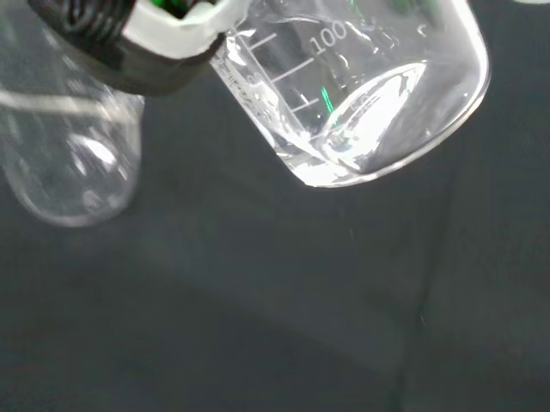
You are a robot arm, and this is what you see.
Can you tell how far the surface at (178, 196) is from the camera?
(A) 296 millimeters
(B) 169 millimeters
A
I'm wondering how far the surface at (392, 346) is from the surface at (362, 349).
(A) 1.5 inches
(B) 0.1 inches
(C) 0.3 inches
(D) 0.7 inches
D
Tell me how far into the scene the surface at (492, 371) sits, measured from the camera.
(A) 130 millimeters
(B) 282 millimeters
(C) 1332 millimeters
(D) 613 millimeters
B
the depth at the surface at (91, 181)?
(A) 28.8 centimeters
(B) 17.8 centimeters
A
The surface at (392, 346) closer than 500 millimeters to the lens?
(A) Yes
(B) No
A
